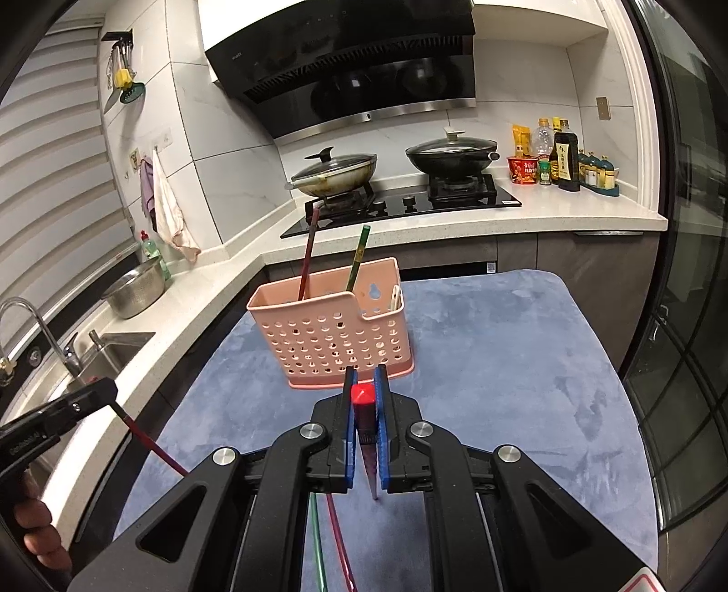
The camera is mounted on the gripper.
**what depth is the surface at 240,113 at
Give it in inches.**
That's 33.9 inches.

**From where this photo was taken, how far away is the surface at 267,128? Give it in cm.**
Maybe 100.0 centimetres.

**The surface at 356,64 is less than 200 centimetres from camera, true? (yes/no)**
yes

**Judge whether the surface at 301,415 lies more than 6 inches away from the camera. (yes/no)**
yes

